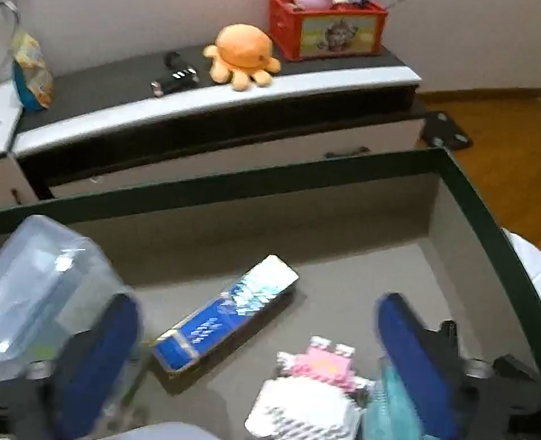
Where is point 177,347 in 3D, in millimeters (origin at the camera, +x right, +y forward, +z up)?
(-42, 152, -60)

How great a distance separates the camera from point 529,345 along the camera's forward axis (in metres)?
0.125

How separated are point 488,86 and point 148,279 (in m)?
2.071

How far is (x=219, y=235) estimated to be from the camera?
185 millimetres

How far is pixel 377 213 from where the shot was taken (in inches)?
7.90

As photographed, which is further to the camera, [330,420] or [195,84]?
[195,84]

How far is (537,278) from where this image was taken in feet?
0.638

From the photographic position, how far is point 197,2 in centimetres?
91.6

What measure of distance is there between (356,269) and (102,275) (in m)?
0.142

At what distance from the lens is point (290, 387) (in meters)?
0.133

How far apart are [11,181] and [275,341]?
35.66 inches

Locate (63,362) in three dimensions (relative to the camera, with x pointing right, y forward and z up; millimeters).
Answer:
(-51, 71, -36)

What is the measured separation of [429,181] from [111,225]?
0.179 m

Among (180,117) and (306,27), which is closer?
(180,117)

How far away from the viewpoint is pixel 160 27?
94.2 centimetres

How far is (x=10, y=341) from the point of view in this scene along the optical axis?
0.254 feet

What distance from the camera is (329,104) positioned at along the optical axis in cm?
93.9

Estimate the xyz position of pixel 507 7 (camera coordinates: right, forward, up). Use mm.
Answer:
(1197, 1204, 1024)

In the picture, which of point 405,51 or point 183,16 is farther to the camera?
point 405,51

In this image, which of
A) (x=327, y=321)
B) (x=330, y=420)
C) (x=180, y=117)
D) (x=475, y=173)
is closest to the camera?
(x=330, y=420)

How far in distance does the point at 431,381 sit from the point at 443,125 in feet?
5.317

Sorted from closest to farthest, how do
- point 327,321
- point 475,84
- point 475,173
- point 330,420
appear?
1. point 330,420
2. point 327,321
3. point 475,173
4. point 475,84

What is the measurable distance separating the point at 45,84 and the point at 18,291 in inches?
40.21
